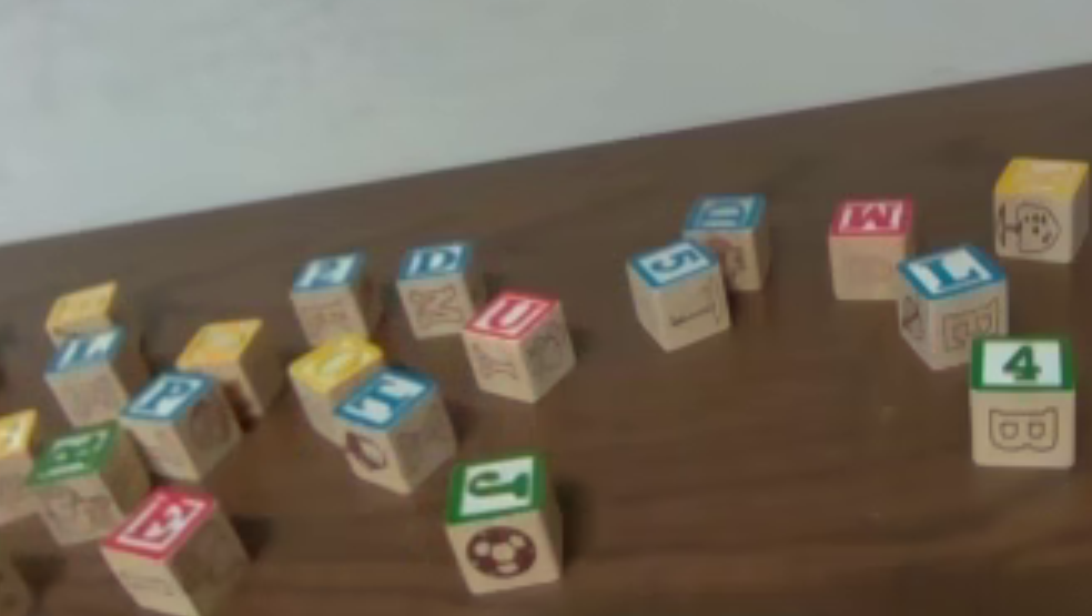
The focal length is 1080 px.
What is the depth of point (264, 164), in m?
0.65
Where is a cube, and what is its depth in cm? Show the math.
Pixel: (1023, 377)
Edge pixels: (1022, 337), (1022, 464)
Size in the image = 464 - 337 = 127 px
Real size ≈ 4.0 cm
Depth = focal length * real size / size in the image = 1080 * 4.0 / 127 = 34.0 cm
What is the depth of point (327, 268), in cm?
49.3
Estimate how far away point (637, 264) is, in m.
0.43
